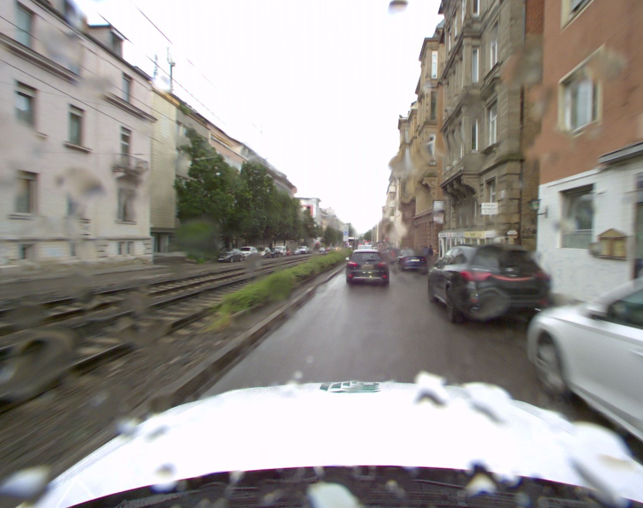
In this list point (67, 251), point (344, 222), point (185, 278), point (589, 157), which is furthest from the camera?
point (344, 222)

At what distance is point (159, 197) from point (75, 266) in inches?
623

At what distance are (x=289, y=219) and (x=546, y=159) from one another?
55676mm

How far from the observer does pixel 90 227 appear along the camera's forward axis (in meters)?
23.6

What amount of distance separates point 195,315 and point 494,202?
12908 mm

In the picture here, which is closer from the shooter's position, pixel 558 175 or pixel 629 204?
pixel 629 204

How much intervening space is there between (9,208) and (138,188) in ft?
32.7

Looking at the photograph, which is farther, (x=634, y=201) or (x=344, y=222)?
(x=344, y=222)

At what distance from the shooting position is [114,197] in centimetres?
2553

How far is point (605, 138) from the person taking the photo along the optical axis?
8360 millimetres

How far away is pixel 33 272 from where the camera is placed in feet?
60.2

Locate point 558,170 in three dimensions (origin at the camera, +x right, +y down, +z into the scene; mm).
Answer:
(7267, -2529, 10579)

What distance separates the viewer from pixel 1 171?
18.0m

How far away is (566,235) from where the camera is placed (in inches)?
411

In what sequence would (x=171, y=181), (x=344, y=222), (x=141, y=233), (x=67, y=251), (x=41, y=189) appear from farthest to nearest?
(x=344, y=222), (x=171, y=181), (x=141, y=233), (x=67, y=251), (x=41, y=189)

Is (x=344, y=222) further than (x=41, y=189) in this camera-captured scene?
Yes

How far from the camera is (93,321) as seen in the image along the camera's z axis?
7.37 meters

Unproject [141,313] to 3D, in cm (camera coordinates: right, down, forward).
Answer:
(-403, 132, 855)

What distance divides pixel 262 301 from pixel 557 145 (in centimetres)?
994

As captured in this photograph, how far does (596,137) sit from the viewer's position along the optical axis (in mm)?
8717

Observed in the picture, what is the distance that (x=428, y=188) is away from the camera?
108ft

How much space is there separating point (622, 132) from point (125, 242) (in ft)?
92.2

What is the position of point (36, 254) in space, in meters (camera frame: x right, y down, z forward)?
(-14.71, 0.01, 19.94)
